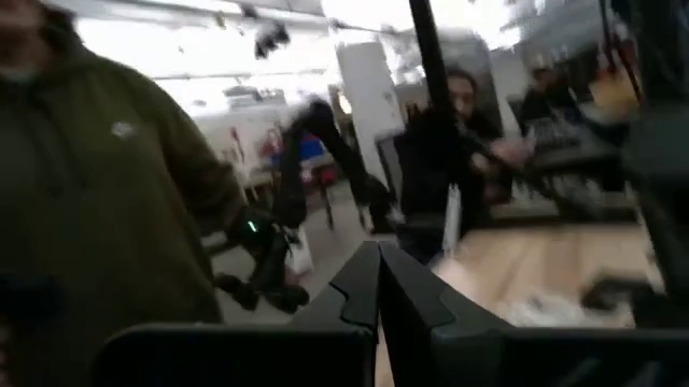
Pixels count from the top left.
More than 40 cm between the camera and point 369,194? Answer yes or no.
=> yes
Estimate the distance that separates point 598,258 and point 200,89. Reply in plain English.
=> The distance separating point 598,258 and point 200,89 is roughly 393.5 cm.
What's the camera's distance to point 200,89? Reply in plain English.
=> From the viewpoint of this photo, point 200,89 is 373.1 cm away.
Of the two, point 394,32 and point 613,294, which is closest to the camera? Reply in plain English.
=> Of point 394,32 and point 613,294, the camera is closer to point 613,294.
